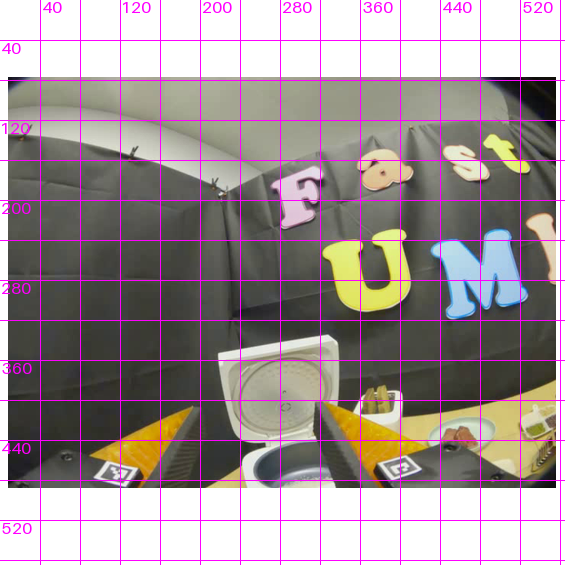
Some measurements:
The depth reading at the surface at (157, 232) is 97.7 centimetres.
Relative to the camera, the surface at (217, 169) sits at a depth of 240.1 centimetres.
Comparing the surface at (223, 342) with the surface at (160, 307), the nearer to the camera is the surface at (160, 307).
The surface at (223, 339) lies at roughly 114.4 centimetres from the camera.
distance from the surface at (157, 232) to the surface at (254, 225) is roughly 51.9 centimetres
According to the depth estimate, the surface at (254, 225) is 128.5 centimetres from the camera.
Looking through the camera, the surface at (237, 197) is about 140.6 centimetres away.
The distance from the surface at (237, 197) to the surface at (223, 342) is 96.8 centimetres.
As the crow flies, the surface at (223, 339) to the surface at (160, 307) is 38.4 centimetres.
